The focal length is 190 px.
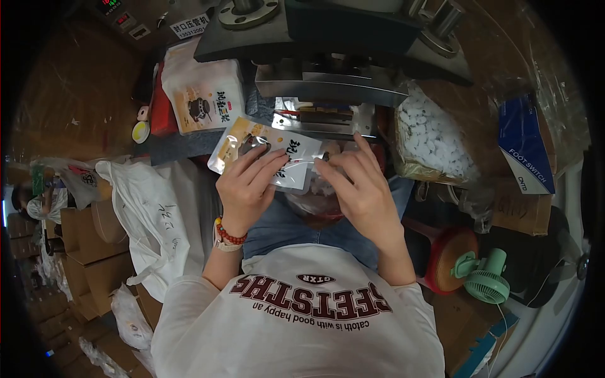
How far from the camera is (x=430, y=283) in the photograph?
647 mm

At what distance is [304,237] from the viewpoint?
52.1 centimetres

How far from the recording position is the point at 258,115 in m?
0.379

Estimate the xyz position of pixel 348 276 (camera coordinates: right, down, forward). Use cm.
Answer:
(7.7, 13.0, 28.5)

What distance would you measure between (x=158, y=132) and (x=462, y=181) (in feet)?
2.181

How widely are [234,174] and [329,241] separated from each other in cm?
34.8

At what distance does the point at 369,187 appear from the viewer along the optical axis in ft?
0.642

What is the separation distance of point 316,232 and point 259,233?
0.157 m

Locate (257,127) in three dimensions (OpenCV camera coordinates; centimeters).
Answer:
(-7.1, -11.2, 30.1)

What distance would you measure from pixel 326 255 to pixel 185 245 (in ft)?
1.147

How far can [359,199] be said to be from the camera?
0.639 feet

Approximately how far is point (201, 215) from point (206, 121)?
1.083ft

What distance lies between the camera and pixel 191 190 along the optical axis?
506mm

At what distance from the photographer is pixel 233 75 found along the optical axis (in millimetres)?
301

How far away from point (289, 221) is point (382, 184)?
34.7 centimetres

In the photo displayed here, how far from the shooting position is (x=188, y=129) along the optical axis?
37.3cm

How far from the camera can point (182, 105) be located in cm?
33.6

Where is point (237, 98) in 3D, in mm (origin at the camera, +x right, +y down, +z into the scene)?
(-126, -194, 339)
